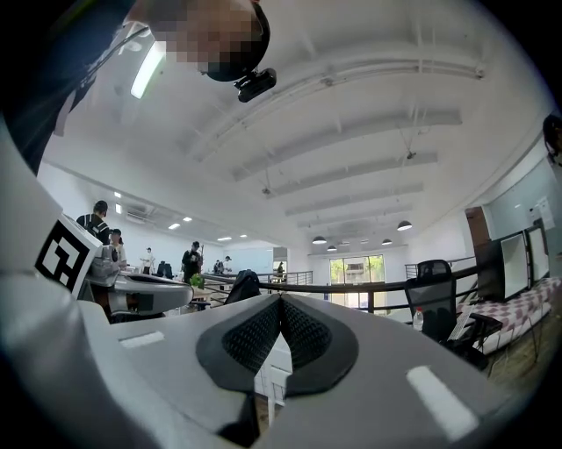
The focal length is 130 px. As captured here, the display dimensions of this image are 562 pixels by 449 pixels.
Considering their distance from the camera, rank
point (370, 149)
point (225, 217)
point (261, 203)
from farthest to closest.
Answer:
point (261, 203)
point (225, 217)
point (370, 149)

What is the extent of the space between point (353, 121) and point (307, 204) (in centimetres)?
305.6

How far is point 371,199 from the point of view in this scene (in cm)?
374.5

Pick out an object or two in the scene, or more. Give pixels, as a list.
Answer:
- chair [432, 298]

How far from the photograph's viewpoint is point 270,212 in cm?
469.1

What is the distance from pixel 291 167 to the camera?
312.2 centimetres

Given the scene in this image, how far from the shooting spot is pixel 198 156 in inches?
91.46

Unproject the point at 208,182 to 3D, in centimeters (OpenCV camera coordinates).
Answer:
(-172.4, -107.4, 285.6)

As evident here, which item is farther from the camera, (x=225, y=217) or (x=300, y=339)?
(x=225, y=217)

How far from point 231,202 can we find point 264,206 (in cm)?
130.8

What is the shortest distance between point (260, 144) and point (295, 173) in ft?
4.017

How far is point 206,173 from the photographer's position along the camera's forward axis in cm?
280.3

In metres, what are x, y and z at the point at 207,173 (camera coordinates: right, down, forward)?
(-1.753, -1.311, 2.822)

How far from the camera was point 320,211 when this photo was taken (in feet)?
15.798

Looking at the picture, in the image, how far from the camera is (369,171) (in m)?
2.855

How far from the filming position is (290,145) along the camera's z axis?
8.156ft

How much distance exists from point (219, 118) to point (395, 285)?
121.64 inches

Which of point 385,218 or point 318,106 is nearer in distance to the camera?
point 318,106
